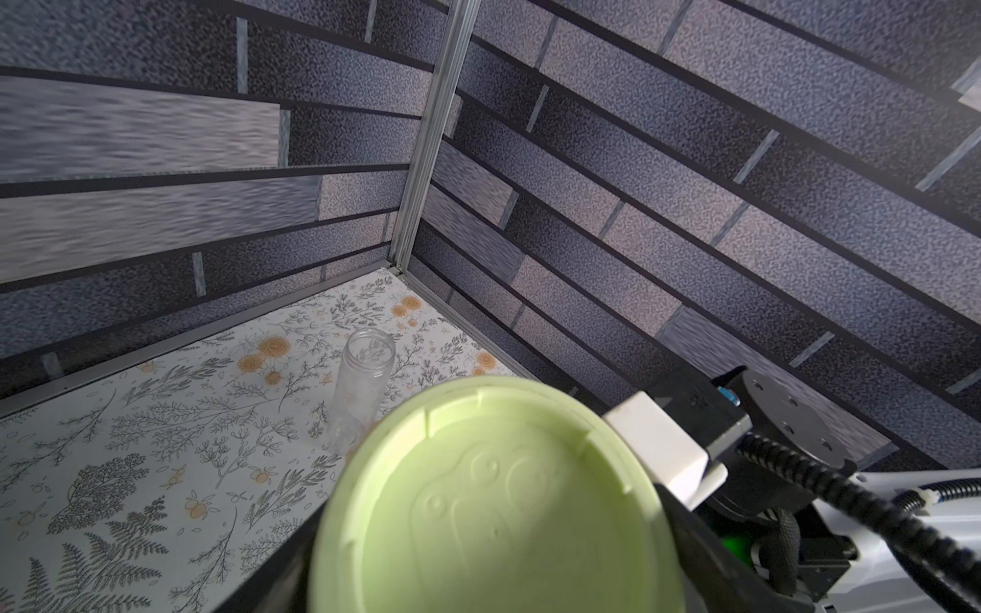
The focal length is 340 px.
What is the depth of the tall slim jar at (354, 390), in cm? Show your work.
Physical size ~ 5.3 cm
Edge pixels: (335, 386), (382, 397)
Size in pixels = sqrt((382 - 335)**2 + (397 - 386)**2) = 48 px
Distance = focal length * physical size / size in pixels = 340 * 5.3 / 48 = 37.5 cm
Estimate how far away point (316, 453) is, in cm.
44.1
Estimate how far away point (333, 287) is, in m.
0.686
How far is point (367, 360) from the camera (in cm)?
37.0
